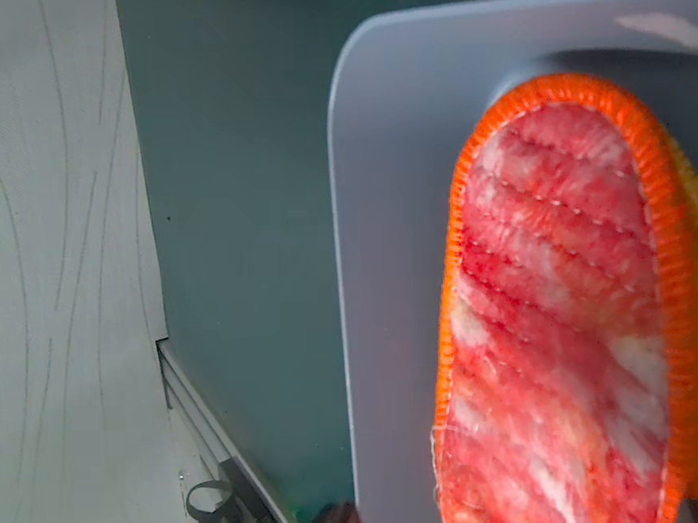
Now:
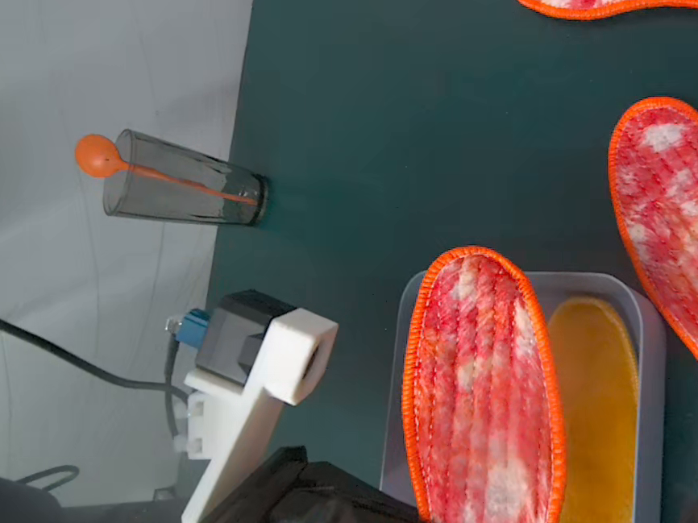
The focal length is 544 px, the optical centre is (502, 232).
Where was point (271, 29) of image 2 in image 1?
out of view
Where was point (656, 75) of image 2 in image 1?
out of view
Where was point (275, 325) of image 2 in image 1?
moved
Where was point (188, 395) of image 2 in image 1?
moved
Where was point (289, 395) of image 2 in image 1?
moved
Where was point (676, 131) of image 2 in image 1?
out of view
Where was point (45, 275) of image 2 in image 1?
out of view
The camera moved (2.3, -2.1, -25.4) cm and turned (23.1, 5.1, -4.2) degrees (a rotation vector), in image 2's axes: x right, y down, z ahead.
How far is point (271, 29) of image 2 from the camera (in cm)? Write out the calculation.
Match in image 1: out of view, so can't triangulate
Depth by eye ≈ 69.9 cm
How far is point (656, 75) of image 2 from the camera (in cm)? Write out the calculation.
Match in image 1: out of view, so can't triangulate
Depth by eye ≈ 32.2 cm
